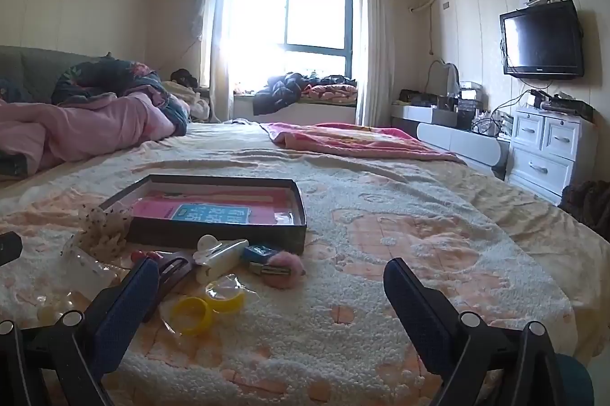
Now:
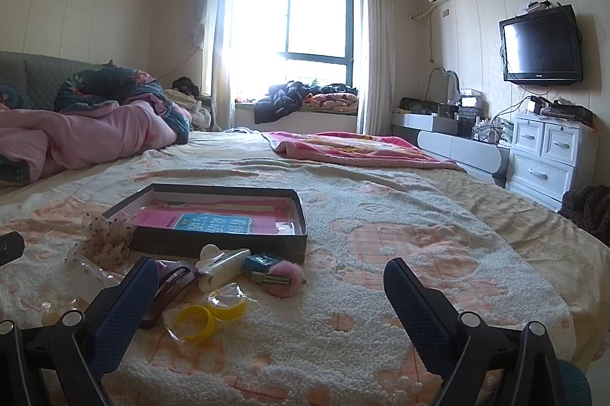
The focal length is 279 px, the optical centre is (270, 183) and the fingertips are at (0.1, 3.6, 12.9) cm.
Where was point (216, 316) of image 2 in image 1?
[214, 308]
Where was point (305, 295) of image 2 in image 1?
[305, 286]
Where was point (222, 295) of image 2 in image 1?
[219, 286]
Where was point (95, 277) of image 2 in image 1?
[91, 270]
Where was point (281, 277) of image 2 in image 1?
[280, 267]
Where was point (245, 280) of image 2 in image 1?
[244, 271]
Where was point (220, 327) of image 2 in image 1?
[218, 319]
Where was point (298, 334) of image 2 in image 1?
[298, 326]
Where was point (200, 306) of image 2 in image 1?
[198, 298]
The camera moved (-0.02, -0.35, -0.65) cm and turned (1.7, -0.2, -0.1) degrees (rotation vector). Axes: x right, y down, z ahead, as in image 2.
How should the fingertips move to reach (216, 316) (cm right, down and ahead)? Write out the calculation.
Match in image 1: (214, 308)
Lens distortion: too large to triangulate
Depth ≈ 22.3 cm
Right of the camera ≈ -4.8 cm
Down from the camera ≈ 11.8 cm
From the fingertips = (right, down, depth) - fingertips = (-4.8, 11.8, 22.3) - (0.1, 3.6, 12.9) = (-4.9, 8.2, 9.4) cm
If I closed now, would that point be between the fingertips? no
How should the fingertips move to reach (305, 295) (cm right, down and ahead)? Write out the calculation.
Match in image 1: (305, 286)
Lens distortion: small
Without the rotation = (305, 286) rotated by (-1.7, 0.2, 0.1) degrees = (306, 296)
Parallax in x = 306 - 305 = 1 px, too small to triangulate
Depth ≈ 27.2 cm
Right of the camera ≈ 3.7 cm
Down from the camera ≈ 11.6 cm
From the fingertips = (right, down, depth) - fingertips = (3.7, 11.6, 27.2) - (0.1, 3.6, 12.9) = (3.6, 8.0, 14.3) cm
If I closed now, would that point be between the fingertips? no
